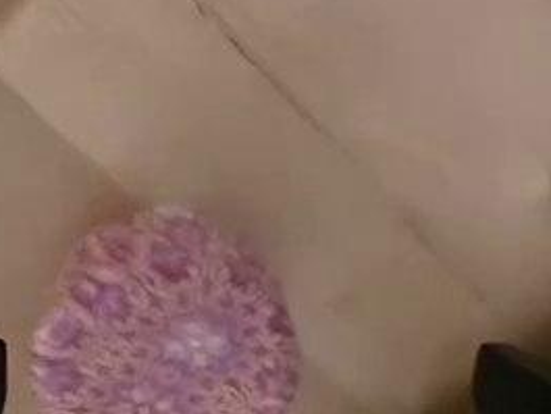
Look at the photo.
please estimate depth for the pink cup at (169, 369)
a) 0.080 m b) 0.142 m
b)
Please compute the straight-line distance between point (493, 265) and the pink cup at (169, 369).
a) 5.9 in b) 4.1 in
b)
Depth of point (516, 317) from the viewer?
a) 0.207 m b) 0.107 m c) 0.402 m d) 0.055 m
a)
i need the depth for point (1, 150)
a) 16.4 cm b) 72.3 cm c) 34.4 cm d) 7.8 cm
a)
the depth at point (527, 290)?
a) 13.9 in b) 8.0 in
b)
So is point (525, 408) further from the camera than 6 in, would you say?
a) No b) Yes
a)
